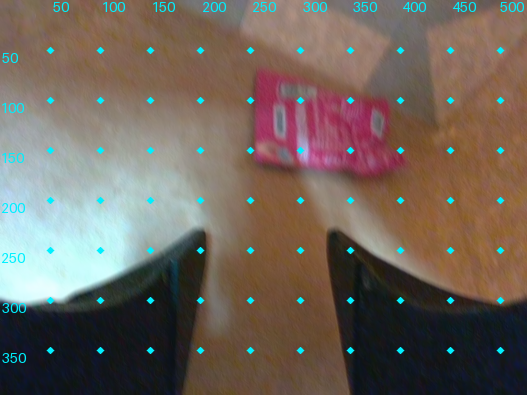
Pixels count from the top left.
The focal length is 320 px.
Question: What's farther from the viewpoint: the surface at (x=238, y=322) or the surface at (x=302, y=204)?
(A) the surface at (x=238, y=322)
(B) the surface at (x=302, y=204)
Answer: B

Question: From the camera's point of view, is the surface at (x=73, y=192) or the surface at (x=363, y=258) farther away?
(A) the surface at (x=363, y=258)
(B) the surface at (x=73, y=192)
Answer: B

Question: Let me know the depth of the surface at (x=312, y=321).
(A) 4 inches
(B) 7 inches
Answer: B

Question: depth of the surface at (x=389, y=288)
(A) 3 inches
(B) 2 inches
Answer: A

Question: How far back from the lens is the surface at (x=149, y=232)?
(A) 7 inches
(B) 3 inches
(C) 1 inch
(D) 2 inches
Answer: A

